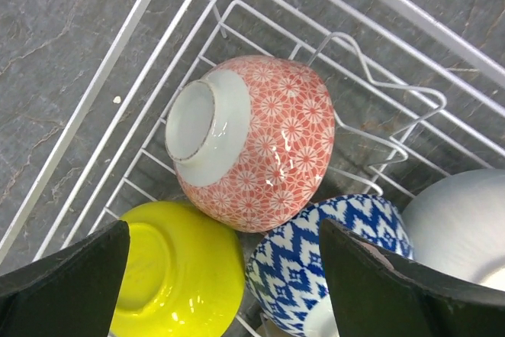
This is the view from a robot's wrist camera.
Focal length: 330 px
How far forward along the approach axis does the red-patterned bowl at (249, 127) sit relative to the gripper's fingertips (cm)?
4.7 centimeters

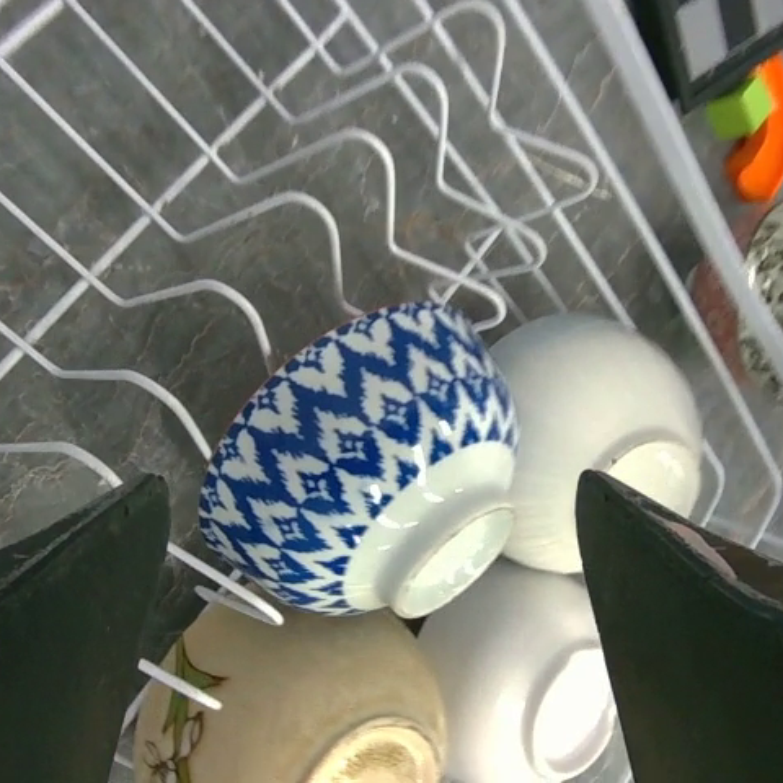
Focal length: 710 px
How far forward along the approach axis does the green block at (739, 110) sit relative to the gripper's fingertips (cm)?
30.3 centimeters

